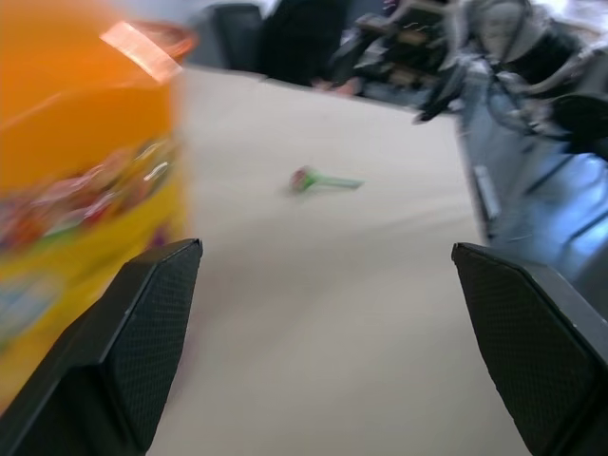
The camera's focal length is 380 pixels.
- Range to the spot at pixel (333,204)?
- approximately 0.421m
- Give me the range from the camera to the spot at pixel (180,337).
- approximately 0.084m
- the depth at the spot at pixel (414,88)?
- approximately 0.347m
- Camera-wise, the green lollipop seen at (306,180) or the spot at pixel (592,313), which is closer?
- the spot at pixel (592,313)
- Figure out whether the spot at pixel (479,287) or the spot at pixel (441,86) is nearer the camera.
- the spot at pixel (479,287)
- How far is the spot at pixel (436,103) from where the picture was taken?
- approximately 0.339m
